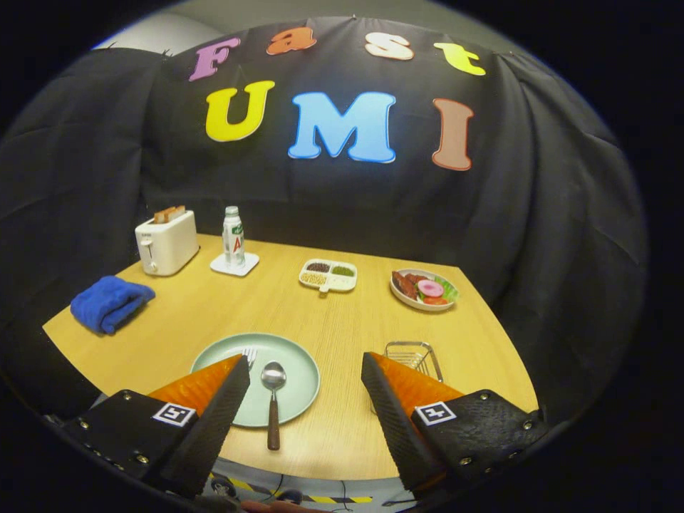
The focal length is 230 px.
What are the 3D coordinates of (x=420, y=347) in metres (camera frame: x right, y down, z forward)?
(0.131, 0.164, 0.337)

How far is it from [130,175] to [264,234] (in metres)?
0.566

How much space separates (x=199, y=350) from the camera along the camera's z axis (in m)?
0.260

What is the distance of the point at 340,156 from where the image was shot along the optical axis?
556mm

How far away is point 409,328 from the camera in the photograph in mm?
377

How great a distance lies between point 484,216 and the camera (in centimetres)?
59.7

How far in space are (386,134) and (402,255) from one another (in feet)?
1.262

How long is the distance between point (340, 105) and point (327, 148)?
15.1 centimetres

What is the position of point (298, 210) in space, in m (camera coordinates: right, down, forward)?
(-0.114, -0.144, 0.616)

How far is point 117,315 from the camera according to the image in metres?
0.227

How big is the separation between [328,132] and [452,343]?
60.9 centimetres

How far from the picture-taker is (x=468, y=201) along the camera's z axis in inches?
23.22

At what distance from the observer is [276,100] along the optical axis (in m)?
0.487

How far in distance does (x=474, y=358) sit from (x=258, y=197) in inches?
26.34

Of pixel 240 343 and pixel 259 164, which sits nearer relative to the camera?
pixel 240 343

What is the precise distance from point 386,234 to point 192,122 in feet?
2.326

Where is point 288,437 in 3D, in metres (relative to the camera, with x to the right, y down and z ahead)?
(-0.047, 0.225, 0.174)

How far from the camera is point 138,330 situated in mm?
254

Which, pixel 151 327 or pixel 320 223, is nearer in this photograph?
pixel 151 327

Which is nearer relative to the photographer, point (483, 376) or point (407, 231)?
point (483, 376)

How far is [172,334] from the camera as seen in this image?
271 mm
